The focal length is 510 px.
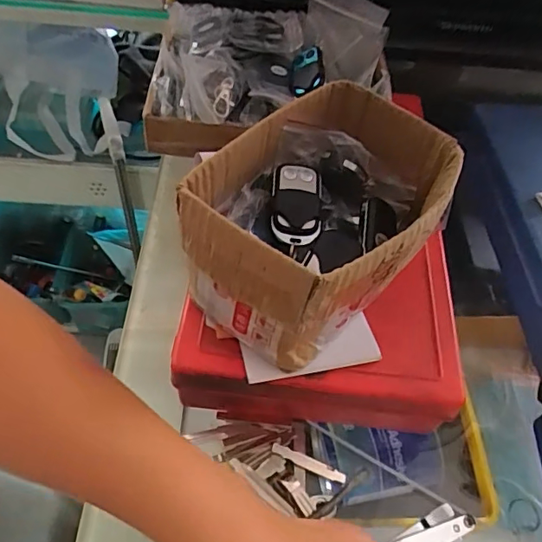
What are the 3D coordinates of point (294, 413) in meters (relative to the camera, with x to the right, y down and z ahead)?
(0.016, 0.095, 0.342)

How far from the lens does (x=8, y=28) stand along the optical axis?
0.838 meters

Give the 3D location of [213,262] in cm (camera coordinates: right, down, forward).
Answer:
(-3.0, -0.4, 26.5)

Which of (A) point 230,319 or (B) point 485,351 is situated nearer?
(A) point 230,319

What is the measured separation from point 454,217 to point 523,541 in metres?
0.400

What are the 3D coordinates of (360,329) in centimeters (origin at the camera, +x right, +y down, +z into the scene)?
(5.8, 3.8, 32.9)

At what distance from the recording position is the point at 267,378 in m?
0.304

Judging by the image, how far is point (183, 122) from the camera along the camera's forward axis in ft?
1.263

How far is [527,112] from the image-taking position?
48.9cm

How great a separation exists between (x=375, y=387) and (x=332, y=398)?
2.7cm

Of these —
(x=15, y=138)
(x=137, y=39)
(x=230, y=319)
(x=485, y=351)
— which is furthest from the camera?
(x=137, y=39)

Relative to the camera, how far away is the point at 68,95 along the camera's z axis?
2.950 feet

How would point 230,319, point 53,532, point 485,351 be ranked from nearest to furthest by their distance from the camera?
point 230,319
point 53,532
point 485,351

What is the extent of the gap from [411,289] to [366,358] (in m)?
0.054

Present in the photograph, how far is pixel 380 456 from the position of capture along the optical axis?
528 mm

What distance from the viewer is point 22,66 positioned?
2.832ft

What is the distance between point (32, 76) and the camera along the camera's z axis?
2.871ft

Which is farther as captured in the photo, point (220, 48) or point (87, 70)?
point (87, 70)

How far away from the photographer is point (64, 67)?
86.4cm

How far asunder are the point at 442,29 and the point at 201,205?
420 mm

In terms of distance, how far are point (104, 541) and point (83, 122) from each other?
0.747 m

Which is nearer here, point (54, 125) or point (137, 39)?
point (54, 125)

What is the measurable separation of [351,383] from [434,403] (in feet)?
0.171
